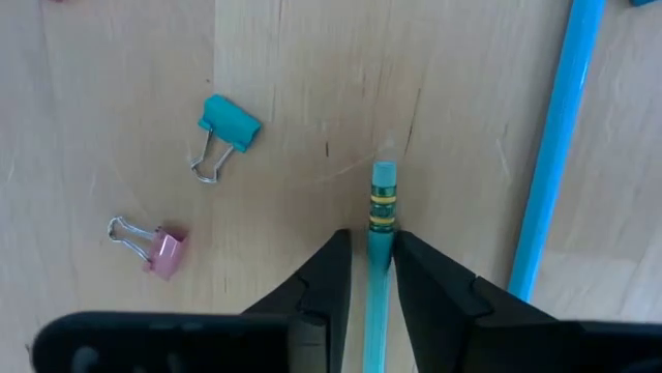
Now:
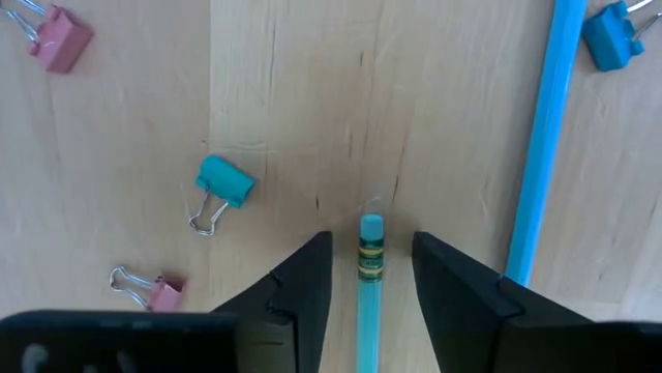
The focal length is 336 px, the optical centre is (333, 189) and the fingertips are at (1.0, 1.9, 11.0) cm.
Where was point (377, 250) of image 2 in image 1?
[390, 198]
